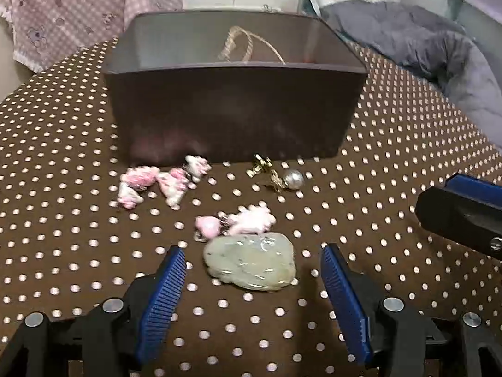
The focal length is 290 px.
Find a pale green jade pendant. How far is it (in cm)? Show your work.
Pixel: (251, 261)
Endpoints: (203, 258), (295, 263)
Size in pixels = √((295 - 203)² + (263 - 258)²) = 92 px
Real size ≈ 4.3 cm
Depth = focal length · real size / size in pixels = 290 · 4.3 / 92 = 13.6 cm
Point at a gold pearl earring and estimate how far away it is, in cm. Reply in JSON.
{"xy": [277, 181], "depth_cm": 16.2}
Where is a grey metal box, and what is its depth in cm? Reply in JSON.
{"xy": [233, 114], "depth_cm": 15.0}
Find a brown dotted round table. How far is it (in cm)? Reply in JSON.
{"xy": [21, 243], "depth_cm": 12.1}
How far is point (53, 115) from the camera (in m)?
0.195
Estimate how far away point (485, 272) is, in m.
0.136
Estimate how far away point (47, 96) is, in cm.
20.9
